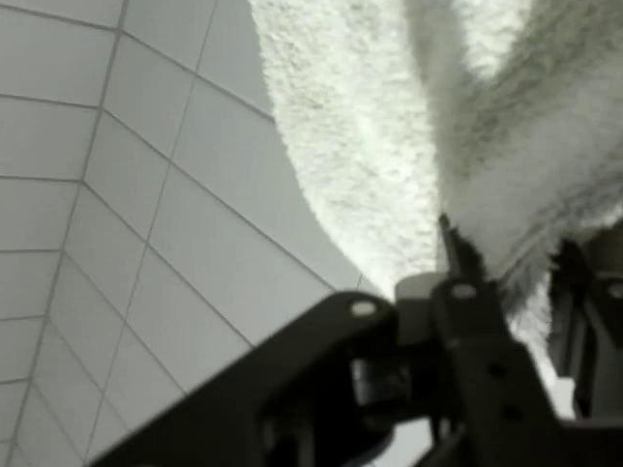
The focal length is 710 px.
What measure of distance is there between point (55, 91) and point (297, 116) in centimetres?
49.9

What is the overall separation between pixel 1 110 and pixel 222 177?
0.223 meters

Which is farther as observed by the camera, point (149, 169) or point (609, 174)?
point (149, 169)

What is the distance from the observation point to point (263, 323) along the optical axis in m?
0.489

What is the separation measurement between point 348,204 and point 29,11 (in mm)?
498

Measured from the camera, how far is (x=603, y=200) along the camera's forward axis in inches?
5.05

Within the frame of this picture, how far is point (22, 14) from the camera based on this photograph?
1.927ft

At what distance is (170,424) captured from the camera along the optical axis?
0.096 m

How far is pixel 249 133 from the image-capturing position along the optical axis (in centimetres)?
49.9

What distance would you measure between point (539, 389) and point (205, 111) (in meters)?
0.472

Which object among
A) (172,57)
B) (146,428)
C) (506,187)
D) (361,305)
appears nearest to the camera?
(146,428)

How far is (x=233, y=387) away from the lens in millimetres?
103

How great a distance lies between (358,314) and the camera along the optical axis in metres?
0.118

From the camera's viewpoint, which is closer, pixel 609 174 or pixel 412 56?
pixel 609 174

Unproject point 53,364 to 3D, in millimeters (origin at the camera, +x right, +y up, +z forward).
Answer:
(-246, -126, 719)

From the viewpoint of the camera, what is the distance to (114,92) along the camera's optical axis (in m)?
0.639

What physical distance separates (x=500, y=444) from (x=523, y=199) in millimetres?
68

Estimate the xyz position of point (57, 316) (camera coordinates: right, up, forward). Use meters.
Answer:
(-0.241, -0.079, 0.712)

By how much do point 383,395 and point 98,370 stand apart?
1.896 ft

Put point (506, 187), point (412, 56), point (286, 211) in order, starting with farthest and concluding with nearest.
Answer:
point (286, 211)
point (412, 56)
point (506, 187)

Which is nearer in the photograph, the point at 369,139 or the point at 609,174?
the point at 609,174

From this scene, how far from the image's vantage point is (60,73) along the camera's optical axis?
627mm

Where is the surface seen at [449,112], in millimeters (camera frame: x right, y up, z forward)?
(31, 27, 157)
